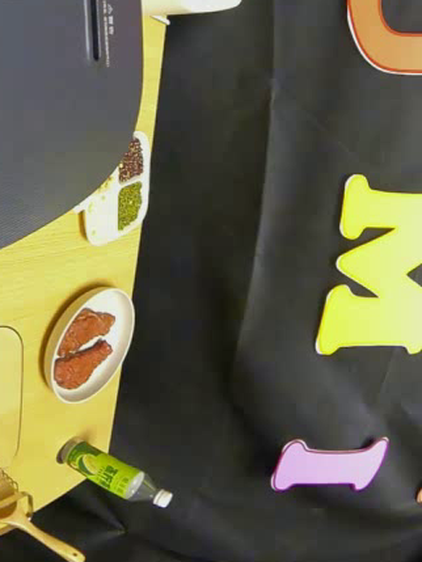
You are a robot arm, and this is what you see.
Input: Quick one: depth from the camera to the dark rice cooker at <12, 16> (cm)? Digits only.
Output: 12.5
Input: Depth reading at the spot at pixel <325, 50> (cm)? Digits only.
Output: 58.3
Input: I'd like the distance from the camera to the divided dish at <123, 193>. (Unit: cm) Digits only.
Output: 56.2
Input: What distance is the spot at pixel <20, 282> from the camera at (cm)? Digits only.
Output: 42.6
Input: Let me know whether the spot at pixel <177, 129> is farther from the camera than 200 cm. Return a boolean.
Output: false
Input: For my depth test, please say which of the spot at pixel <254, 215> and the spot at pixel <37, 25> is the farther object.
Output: spot at pixel <254, 215>
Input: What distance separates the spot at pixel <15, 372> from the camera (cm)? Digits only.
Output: 32.9
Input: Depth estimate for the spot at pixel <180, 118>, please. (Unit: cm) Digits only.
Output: 66.7
